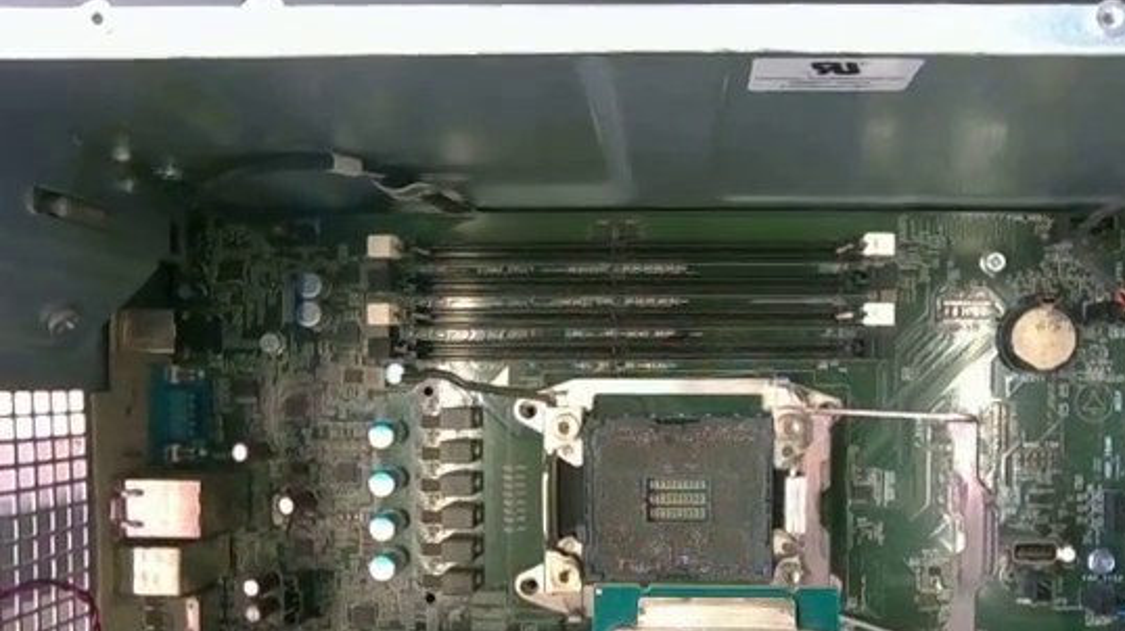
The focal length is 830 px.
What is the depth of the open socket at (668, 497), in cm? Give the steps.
True size: about 8.6 cm
Edges: (544, 497), (820, 497)
Apparent size = 820 - 544 = 276 px
Depth = focal length * true size / apparent size = 830 * 8.6 / 276 = 25.9 cm
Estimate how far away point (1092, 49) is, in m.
0.113
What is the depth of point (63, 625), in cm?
21.9
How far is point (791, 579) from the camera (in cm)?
25.7
